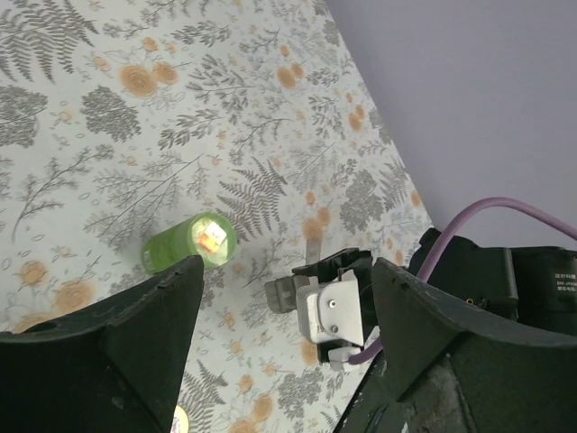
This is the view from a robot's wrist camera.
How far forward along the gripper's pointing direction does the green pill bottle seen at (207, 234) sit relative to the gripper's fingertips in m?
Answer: 0.104 meters
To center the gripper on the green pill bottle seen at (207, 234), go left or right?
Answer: Left
